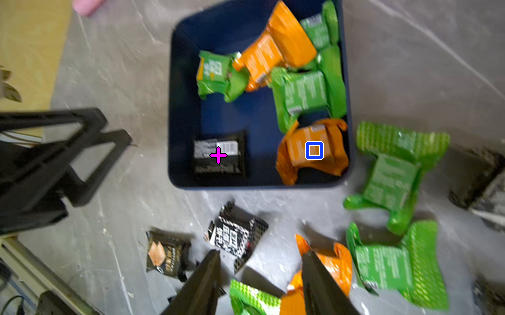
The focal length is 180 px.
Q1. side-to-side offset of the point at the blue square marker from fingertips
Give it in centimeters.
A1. 5.7 centimeters to the right

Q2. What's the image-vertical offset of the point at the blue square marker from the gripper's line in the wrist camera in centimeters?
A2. 1.6 centimeters up

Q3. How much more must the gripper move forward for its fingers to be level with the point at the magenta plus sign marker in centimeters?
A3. 13.4 centimeters

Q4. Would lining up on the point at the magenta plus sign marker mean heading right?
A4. Nope

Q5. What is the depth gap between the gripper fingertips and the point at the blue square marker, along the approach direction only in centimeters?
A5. 10.0 centimeters

